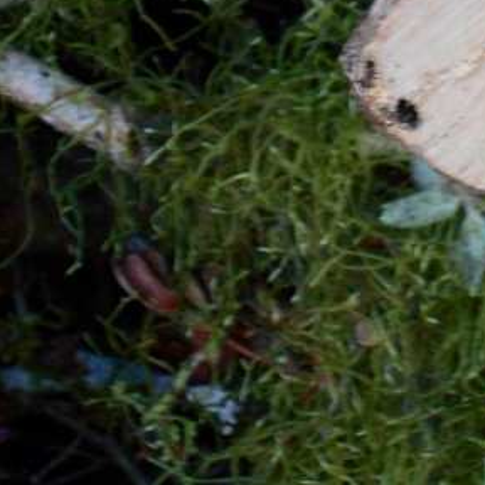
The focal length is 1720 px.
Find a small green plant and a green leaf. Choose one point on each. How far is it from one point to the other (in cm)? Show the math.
Small green plant: at (472, 223), depth ≈ 50.8 cm
Green leaf: at (475, 248), depth ≈ 50.6 cm
Difference across the image ≈ 0.7 cm
Depth difference = 50.8 − 50.6 = 0.2 cm
Straight-line distance = √(difference across the image² + depth difference²) = √(0.7² + 0.2²) = 0.7 cm
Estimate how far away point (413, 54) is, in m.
0.426
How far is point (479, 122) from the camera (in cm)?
43.4
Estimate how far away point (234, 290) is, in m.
0.551
